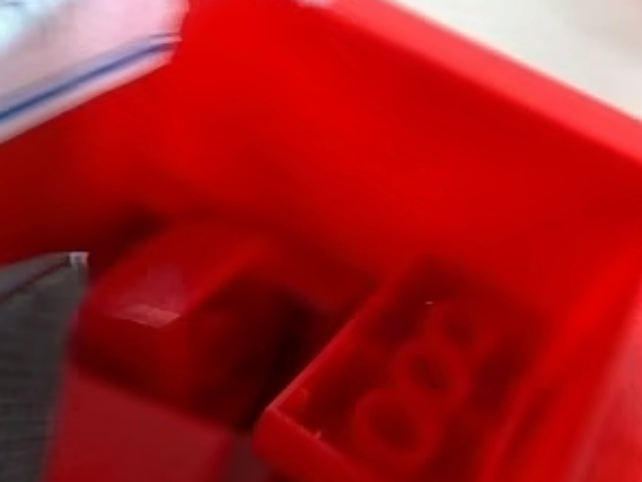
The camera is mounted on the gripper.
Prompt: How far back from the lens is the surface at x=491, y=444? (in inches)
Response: roughly 5.5 in

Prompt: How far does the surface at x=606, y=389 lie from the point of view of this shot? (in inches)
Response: roughly 4.4 in

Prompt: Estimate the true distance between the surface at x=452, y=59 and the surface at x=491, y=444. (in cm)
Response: roughly 6.3 cm

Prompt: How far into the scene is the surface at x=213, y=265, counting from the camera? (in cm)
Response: roughly 15.3 cm

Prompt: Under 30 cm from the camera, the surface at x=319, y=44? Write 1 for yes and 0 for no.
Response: 1

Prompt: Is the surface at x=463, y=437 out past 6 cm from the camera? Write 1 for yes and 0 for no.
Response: 1

